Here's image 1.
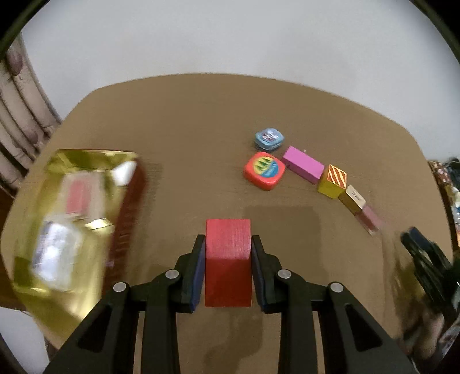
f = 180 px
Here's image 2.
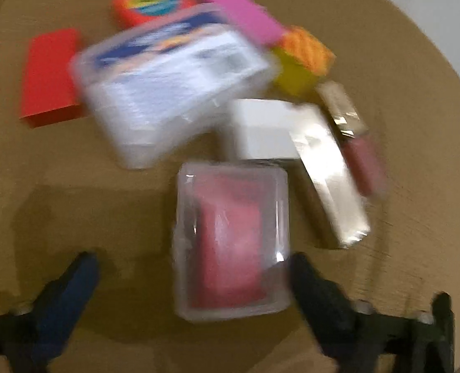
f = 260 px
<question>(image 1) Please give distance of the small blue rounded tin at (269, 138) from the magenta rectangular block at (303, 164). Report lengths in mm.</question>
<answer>approx. 62 millimeters</answer>
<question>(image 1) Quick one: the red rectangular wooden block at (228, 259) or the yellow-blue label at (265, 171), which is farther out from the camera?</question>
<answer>the yellow-blue label</answer>
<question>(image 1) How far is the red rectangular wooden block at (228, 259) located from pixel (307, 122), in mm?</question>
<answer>approx. 303 millimeters</answer>
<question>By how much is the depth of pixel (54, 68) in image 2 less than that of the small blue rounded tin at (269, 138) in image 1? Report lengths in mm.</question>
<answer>134 millimeters</answer>
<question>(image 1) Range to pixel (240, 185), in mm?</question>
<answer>approx. 230 millimeters</answer>
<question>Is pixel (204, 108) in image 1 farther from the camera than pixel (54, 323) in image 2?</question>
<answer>yep</answer>
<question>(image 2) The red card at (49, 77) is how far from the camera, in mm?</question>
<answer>approx. 111 millimeters</answer>
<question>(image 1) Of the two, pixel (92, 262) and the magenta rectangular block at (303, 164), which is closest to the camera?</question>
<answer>pixel (92, 262)</answer>
